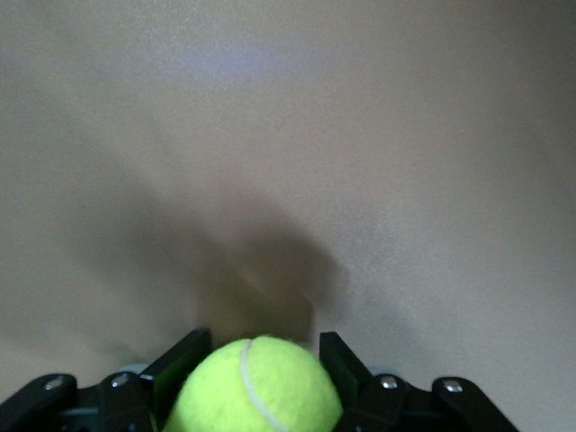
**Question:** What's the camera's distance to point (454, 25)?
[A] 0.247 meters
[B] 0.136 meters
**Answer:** B

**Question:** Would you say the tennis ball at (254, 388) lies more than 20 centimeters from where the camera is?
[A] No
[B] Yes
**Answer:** A

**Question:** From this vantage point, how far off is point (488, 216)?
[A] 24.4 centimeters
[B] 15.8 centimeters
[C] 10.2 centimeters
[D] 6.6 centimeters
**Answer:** B

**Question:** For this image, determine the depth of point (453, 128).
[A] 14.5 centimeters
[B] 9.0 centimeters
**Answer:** A

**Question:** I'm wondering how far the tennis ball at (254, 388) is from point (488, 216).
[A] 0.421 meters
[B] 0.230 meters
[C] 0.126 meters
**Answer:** C

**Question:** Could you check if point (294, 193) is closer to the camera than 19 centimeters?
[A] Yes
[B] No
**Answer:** A

